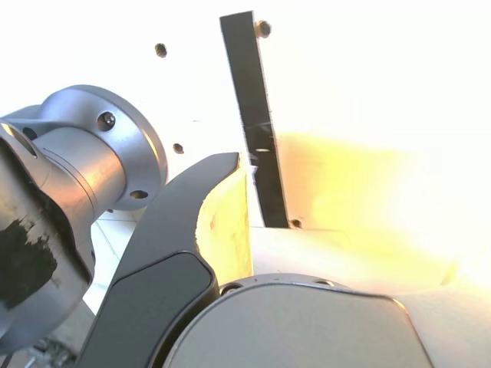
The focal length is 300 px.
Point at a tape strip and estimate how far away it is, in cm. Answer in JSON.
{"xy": [257, 123], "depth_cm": 19.1}
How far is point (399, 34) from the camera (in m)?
0.144
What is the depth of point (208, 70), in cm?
17.9
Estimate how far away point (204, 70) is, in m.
0.180
